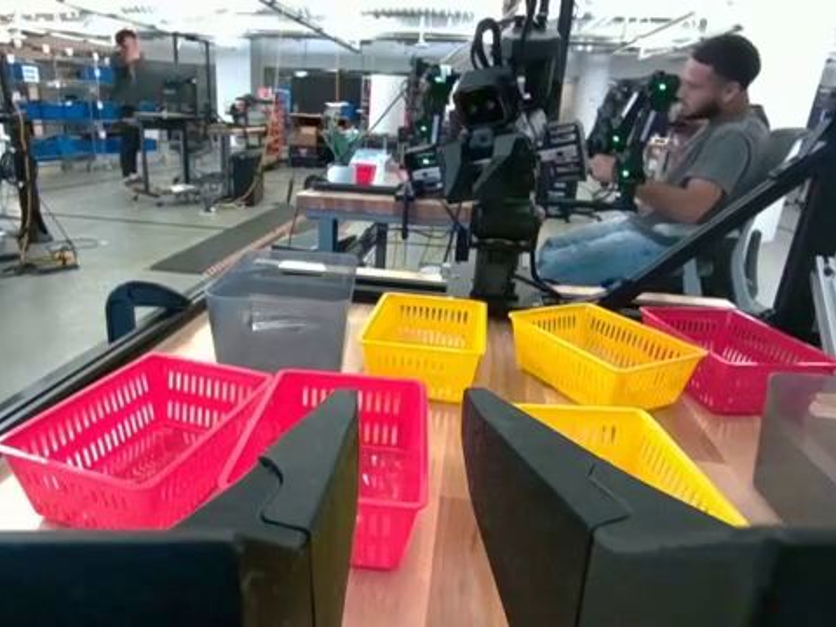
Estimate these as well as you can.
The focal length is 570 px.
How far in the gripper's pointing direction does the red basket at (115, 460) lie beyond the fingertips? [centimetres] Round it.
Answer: Roughly 26 centimetres.
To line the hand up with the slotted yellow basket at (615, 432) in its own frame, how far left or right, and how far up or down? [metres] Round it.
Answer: Right 0.17 metres, down 0.16 metres.
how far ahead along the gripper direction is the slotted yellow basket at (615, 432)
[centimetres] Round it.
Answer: Roughly 26 centimetres.
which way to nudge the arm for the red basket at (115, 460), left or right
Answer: Left.
